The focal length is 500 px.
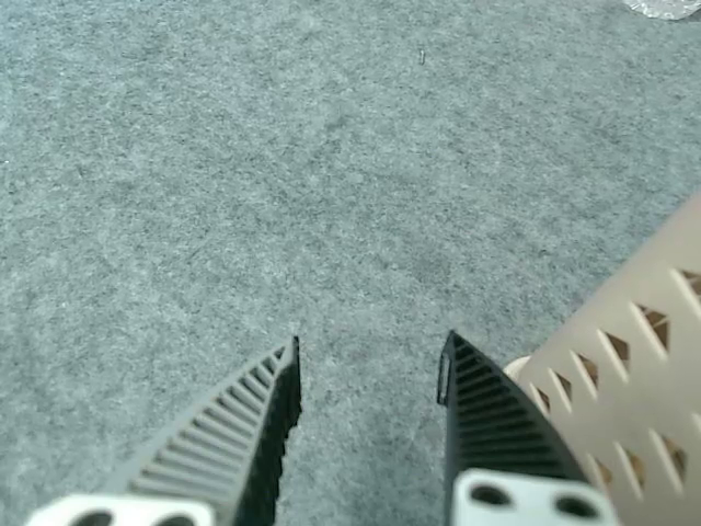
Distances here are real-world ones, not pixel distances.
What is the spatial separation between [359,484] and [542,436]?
0.084m

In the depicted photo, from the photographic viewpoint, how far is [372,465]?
6.33 inches

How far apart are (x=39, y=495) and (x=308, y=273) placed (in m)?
0.106

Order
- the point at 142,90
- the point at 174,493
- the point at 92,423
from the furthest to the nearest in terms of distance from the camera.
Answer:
the point at 142,90
the point at 92,423
the point at 174,493

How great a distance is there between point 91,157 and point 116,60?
52 mm

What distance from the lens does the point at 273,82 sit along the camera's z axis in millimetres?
224

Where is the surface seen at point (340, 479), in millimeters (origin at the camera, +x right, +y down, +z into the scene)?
(0, 70, 157)

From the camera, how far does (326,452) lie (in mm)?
160

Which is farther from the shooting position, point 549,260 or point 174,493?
point 549,260

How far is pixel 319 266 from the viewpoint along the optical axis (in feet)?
0.617

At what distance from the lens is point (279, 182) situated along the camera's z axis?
7.94 inches

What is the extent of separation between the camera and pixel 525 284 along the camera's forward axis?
194 millimetres

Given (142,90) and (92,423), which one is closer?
(92,423)

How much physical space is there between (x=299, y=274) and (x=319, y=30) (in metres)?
0.130

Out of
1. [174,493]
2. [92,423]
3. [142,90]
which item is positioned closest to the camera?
[174,493]

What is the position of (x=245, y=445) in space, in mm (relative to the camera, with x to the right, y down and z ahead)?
(-17, 33, 89)

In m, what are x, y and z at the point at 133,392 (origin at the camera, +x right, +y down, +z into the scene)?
(-0.066, 0.043, 0.160)

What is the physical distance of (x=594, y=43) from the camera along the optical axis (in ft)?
0.874

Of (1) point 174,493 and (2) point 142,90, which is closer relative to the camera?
(1) point 174,493

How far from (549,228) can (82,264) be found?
0.593 ft

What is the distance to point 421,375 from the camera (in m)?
0.175

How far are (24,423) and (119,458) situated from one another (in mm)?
31

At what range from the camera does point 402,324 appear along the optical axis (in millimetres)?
182
